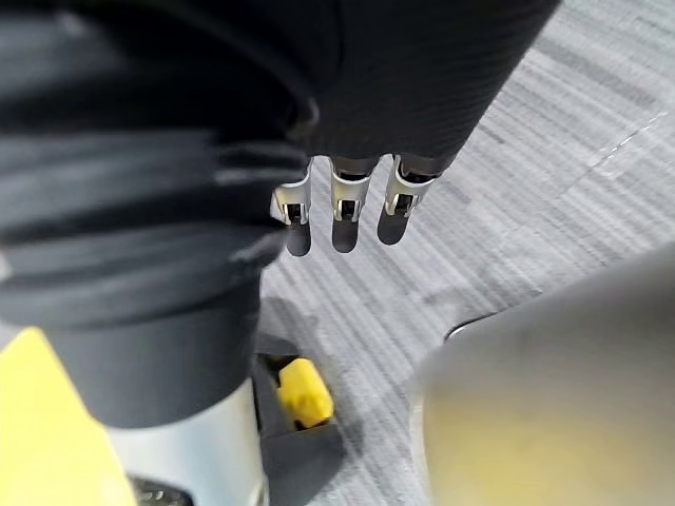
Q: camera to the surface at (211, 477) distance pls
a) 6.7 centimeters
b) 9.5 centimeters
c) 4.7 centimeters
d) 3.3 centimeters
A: a
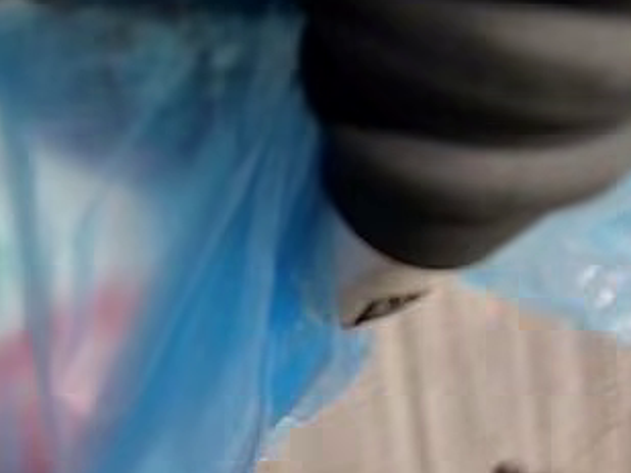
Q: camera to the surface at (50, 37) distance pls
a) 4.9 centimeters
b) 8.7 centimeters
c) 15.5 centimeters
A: b
